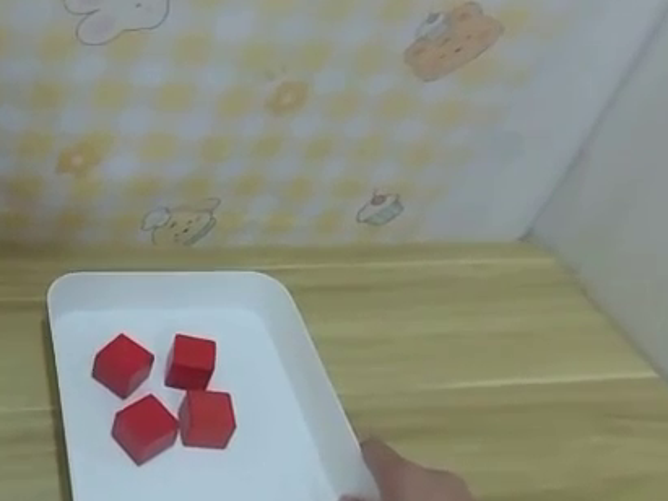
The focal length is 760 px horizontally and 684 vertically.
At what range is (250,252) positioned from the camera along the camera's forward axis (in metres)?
0.701

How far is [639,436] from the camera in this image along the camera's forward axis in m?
0.677

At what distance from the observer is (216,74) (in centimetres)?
52.0

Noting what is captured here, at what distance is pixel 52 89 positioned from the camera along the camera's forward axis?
0.462 metres

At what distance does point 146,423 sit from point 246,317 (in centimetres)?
12.4

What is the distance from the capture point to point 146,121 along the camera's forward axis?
0.524m

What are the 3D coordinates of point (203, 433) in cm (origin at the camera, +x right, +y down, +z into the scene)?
(-8.3, 13.2, 51.5)

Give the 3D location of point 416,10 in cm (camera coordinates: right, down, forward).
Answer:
(5.7, -18.5, 55.8)

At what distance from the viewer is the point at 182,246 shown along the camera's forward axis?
0.654 metres

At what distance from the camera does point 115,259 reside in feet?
2.065

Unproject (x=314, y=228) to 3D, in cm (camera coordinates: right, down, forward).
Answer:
(-1.7, -2.1, 70.7)

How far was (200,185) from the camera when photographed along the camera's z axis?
23.74 inches

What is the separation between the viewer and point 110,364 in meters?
0.520
